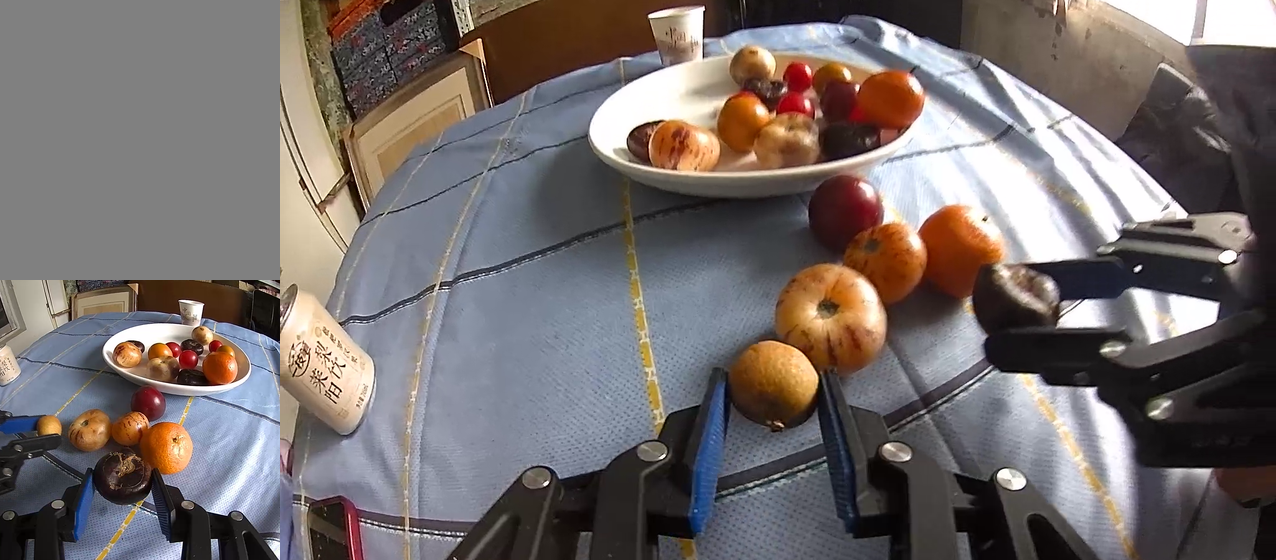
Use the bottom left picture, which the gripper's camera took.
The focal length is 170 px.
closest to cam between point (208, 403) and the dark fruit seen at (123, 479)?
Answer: dark fruit seen at (123, 479)
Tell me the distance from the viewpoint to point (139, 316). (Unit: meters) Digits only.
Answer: 0.532
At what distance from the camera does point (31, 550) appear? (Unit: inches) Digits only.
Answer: 3.7
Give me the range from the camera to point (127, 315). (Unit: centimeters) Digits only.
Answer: 55.4
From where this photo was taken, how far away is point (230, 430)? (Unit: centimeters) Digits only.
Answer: 18.7
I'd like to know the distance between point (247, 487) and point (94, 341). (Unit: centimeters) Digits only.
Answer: 43.3
